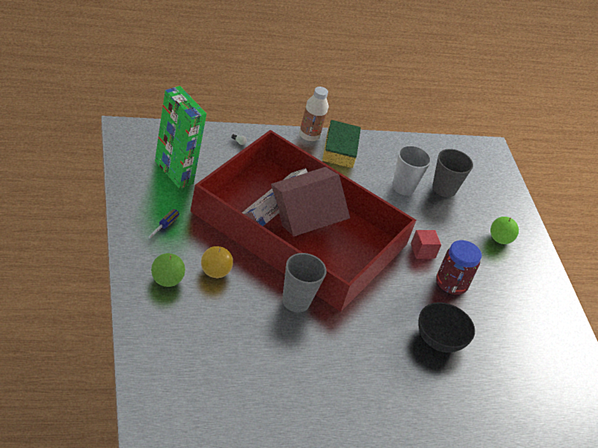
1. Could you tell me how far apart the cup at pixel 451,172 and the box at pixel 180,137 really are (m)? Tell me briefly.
~0.60m
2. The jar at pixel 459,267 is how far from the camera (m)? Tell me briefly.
Approximately 2.08m.
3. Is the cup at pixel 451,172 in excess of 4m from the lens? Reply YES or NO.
NO.
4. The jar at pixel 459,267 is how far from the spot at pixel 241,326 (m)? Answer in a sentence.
My estimate is 0.45m.
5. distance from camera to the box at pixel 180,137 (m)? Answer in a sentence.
I'd estimate 2.12m.
